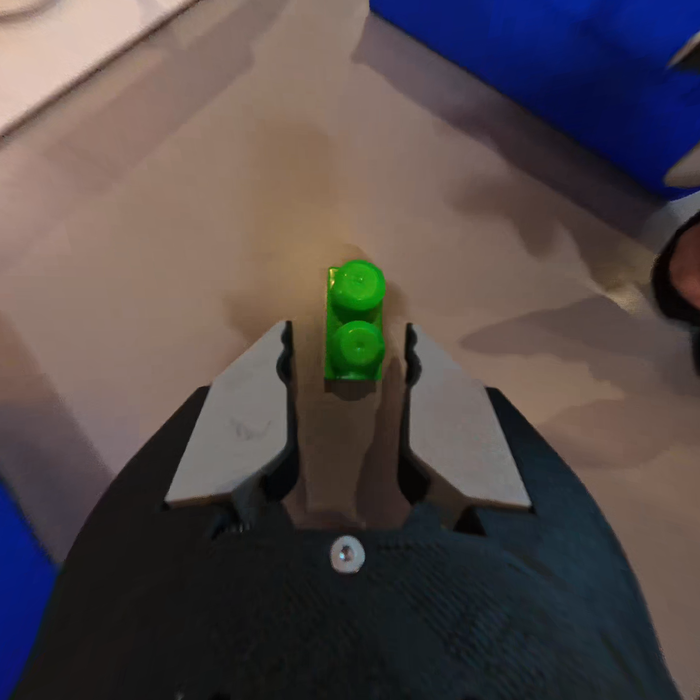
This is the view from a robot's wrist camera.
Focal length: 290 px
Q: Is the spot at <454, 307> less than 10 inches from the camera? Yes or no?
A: yes
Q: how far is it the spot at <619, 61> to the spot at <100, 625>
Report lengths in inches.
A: 12
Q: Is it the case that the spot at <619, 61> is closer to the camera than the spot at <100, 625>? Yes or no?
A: no
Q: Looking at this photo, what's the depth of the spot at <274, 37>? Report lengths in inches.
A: 8
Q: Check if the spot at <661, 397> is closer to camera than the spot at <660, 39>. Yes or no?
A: no
